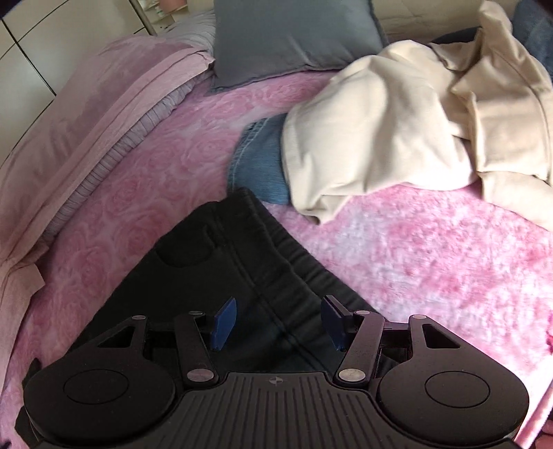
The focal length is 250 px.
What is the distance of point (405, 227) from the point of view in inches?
9.38

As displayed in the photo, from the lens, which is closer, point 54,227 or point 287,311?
point 287,311

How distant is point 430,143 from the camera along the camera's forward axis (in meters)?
0.204

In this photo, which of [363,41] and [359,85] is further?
[363,41]

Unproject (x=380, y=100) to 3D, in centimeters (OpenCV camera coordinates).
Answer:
(11.0, -14.6, 22.8)

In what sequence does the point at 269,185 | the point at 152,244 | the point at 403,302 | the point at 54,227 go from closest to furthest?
the point at 403,302 < the point at 269,185 < the point at 152,244 < the point at 54,227

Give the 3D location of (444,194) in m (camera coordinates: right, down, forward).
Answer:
(0.181, -0.048, 0.232)

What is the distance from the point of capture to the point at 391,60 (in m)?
0.231

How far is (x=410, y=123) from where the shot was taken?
0.692ft

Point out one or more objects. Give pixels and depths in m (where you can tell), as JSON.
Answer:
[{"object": "black trousers", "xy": [242, 276]}, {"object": "gray pillow", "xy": [294, 38], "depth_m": 0.361}, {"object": "pink blanket", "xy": [432, 259], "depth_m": 0.220}, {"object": "crumpled cream garment", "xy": [397, 138], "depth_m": 0.221}]

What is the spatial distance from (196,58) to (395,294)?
0.563m

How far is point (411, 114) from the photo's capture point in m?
0.209

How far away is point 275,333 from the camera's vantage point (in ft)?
0.771

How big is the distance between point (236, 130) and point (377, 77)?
26.7 centimetres

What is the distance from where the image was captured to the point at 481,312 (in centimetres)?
17.8

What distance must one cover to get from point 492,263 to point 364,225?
145 millimetres

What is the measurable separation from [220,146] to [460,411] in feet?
1.485

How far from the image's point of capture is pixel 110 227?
0.423 metres
